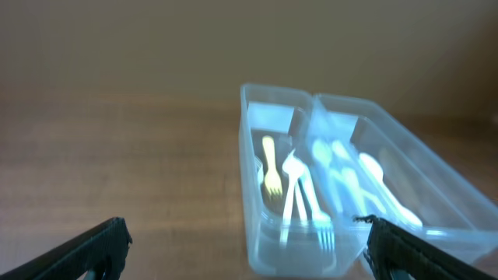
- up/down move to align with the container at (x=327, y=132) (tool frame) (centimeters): 10.0 down
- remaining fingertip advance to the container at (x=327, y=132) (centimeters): 31.0
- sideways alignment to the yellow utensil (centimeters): 3.6 right
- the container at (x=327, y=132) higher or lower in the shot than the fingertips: higher
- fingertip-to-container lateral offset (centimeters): 13.0 right
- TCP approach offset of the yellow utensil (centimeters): 25.8
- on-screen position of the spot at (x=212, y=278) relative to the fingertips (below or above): below
